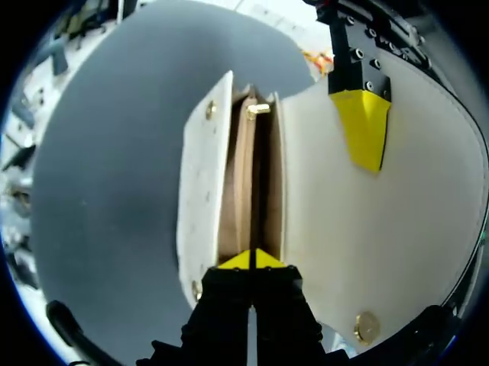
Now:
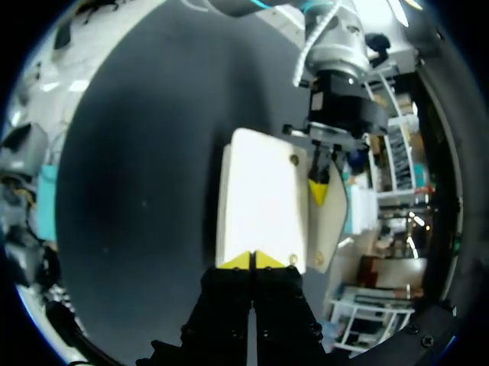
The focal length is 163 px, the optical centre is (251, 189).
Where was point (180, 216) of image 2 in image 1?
[114, 217]
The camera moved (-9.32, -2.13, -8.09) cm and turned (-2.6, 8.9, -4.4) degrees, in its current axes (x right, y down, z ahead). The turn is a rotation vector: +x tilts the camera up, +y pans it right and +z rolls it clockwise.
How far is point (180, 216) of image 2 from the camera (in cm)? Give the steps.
In image 1: (114, 217)
Lens distortion: too large to triangulate
Estimated depth: about 19.6 cm
